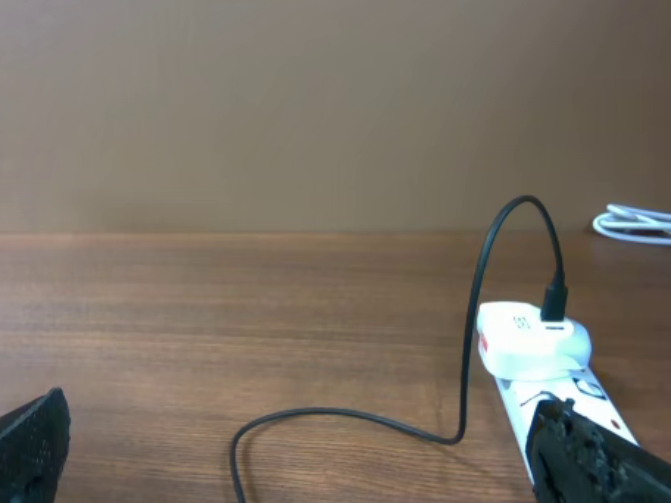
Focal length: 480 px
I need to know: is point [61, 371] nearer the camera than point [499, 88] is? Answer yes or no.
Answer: Yes
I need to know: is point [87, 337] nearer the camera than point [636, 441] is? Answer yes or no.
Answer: No
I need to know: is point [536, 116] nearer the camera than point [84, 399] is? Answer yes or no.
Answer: No
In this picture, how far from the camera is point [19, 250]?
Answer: 60.3 cm
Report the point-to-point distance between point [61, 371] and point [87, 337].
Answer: 4.8 cm
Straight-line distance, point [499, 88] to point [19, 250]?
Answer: 63.8 cm
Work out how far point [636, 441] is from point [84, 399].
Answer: 39.3 cm
